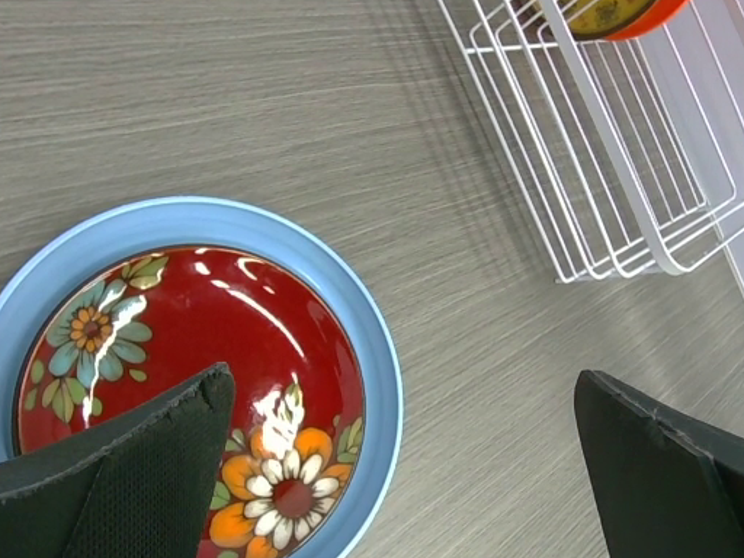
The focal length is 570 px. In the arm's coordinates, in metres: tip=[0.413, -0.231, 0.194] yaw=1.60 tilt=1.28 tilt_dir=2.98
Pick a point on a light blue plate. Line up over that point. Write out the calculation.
Light blue plate: at (102, 241)
Where the gripper would land: (223, 442)
Offset right in the picture: about -0.072 m
Offset up in the picture: about 0.082 m
Picture right, in the arm's axes = (cos(yaw), sin(yaw)) = (cos(1.60), sin(1.60)) = (-0.029, 1.000)
Picture up, in the arm's axes = (-sin(yaw), cos(yaw)) = (-1.000, -0.029)
Move = offset right * picture right + offset up * picture up = -0.072 * (-0.029, 1.000) + 0.082 * (-1.000, -0.029) = (-0.080, -0.074) m
Target = tip + move = (0.413, -0.231) + (-0.080, -0.074) = (0.333, -0.305) m
Length of the move = sqrt((-0.080)^2 + (-0.074)^2) = 0.109 m
Lined up to begin with (within 0.02 m)? 0.109 >= 0.02, so no
